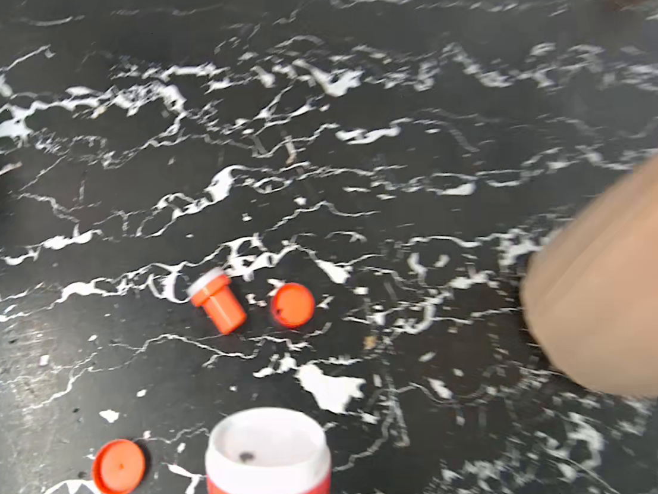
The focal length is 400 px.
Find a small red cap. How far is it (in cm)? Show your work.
Position in the image: (118, 465)
Endpoints: (93, 468), (145, 468)
Size in pixels = 145 - 93 = 52 px
Real size ~ 2.8 cm
Depth = focal length * real size / size in pixels = 400 * 2.8 / 52 = 21.5 cm
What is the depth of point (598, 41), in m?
0.402
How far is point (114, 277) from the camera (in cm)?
25.2
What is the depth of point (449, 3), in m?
0.387
